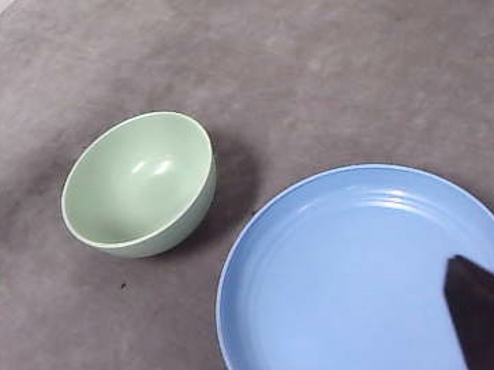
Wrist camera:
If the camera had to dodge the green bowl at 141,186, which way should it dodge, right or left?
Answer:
right
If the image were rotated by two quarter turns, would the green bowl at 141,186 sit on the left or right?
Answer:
right
